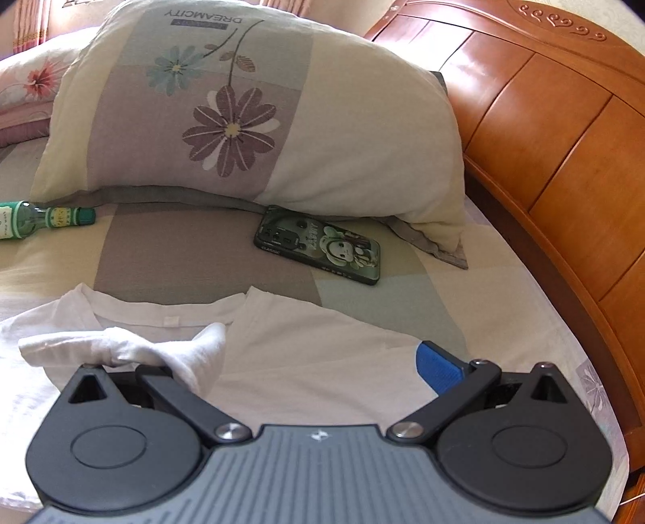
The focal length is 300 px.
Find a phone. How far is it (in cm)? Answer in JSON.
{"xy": [319, 244], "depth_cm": 36.8}
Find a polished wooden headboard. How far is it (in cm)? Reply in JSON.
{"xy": [556, 141], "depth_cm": 45.8}
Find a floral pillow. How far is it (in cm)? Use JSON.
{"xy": [250, 113], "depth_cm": 29.6}
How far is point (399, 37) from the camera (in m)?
0.930
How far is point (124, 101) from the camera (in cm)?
24.6
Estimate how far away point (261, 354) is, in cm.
25.4
